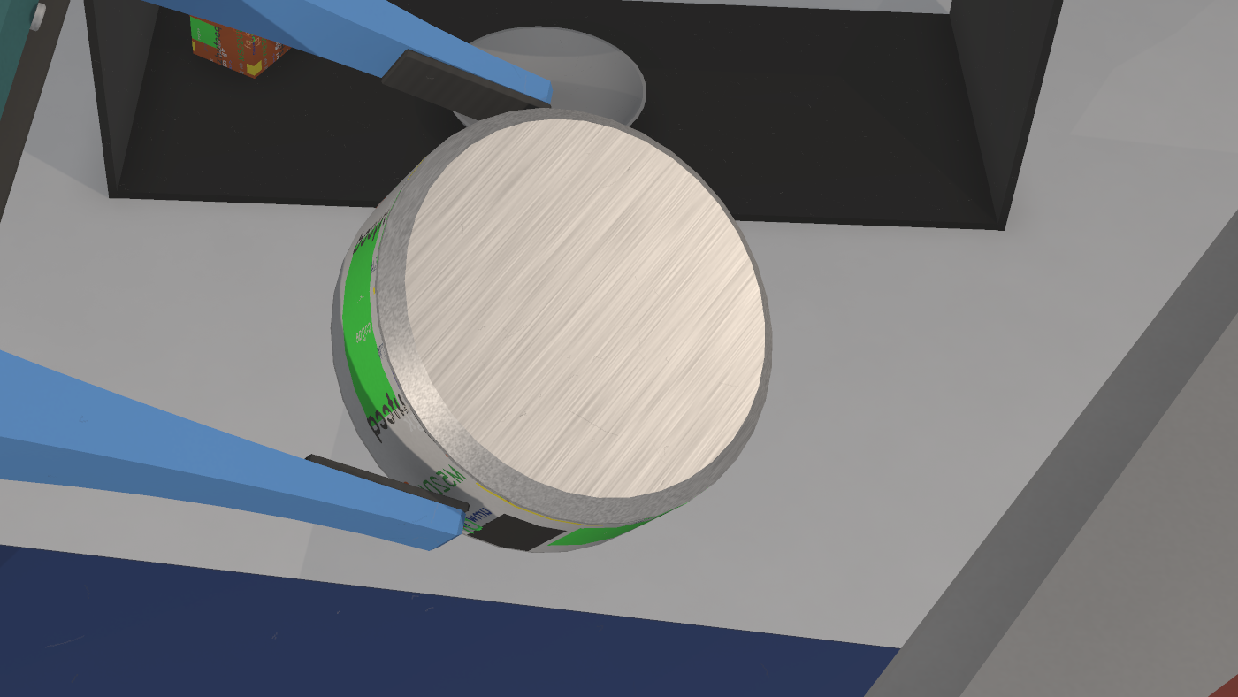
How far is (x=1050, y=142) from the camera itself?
1.860 metres

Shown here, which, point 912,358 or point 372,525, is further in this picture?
point 912,358

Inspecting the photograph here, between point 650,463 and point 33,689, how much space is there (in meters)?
0.245

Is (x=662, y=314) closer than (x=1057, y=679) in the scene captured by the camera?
No

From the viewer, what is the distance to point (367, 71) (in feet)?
1.420

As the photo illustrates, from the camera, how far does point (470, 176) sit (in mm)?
407

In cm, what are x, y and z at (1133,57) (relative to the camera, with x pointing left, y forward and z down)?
(-47.5, 196.2, -26.9)

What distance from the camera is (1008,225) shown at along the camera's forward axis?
5.825 ft

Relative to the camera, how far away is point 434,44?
0.424 metres

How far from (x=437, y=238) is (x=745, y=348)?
2.65 inches

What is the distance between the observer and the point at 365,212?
1731 mm

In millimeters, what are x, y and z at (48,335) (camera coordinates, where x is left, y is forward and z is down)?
(431, 1605, -10)

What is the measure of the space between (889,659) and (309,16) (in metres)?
0.276

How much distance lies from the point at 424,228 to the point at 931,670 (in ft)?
0.664

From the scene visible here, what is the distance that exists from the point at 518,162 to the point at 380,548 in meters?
1.088

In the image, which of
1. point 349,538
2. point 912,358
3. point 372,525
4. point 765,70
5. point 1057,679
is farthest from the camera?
point 765,70

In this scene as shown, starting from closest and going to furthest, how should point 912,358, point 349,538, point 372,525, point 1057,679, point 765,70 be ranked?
point 1057,679 < point 372,525 < point 349,538 < point 912,358 < point 765,70

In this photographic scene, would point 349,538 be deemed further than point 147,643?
Yes

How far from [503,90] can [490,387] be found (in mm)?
68

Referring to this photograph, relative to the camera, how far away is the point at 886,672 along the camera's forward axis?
21.7cm

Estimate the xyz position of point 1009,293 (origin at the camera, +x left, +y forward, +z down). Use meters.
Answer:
(-0.315, 1.714, -0.045)

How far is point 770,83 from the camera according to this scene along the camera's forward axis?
188.3 centimetres

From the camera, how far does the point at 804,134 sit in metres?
1.833
